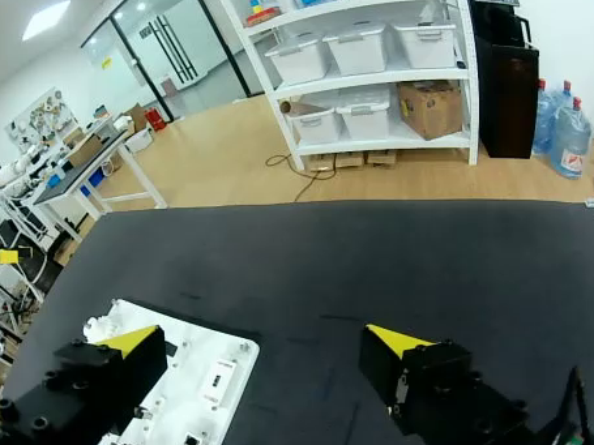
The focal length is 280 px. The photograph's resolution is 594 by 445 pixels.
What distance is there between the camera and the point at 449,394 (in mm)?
55

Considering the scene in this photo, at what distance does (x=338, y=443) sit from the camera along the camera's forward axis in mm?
186

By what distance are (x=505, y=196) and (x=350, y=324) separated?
52.12 inches

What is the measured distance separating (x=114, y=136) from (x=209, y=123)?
151.8cm

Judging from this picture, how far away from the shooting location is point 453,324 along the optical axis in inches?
8.97

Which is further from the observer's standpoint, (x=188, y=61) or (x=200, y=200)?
(x=188, y=61)

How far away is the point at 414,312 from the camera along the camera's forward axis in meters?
0.25

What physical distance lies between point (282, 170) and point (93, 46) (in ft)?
11.24

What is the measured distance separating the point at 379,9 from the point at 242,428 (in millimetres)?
1880

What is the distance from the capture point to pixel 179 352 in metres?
0.30

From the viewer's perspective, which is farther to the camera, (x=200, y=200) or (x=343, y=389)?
(x=200, y=200)

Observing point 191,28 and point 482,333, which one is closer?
point 482,333

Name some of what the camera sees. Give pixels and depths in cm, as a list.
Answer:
- board (204, 419): 22.5 cm

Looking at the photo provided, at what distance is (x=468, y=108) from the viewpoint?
1191 mm

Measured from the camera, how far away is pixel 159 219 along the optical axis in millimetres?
544

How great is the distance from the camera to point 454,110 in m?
1.21

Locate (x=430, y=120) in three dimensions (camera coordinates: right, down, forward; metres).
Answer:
(0.701, -0.534, 1.258)

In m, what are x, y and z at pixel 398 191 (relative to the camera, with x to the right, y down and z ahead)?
(0.530, -0.165, 1.366)
